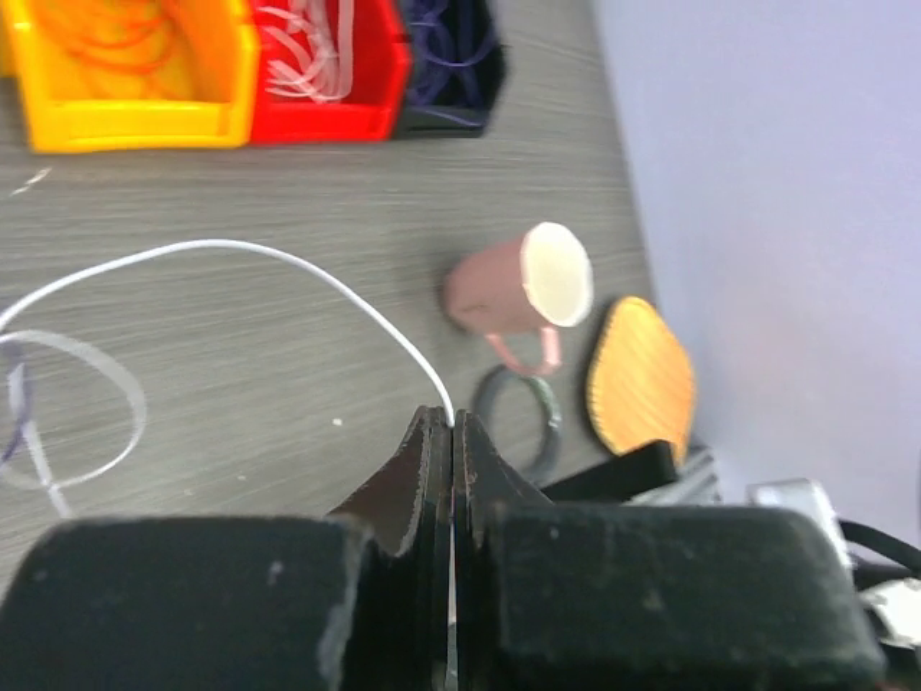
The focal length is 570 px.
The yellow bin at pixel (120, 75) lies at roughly 35.3 cm from the camera.
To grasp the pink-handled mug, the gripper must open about 9.4 cm.
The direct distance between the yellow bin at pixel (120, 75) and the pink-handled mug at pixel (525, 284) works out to 29.9 cm.
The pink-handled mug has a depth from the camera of 42.1 cm.
